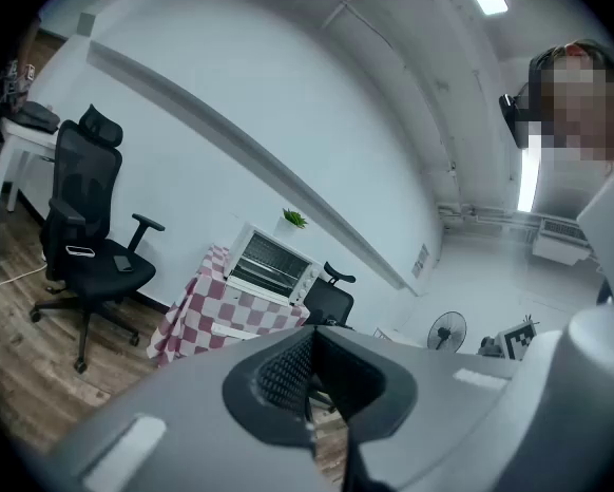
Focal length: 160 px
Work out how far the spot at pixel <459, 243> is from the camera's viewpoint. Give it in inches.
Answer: 99.9
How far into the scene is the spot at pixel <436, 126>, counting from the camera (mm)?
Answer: 1306
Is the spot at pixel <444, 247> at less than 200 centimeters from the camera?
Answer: no
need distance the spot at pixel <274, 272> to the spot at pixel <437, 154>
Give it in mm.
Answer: 2538
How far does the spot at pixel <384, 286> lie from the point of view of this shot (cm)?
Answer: 219.9
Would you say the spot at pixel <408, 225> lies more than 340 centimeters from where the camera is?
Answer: no
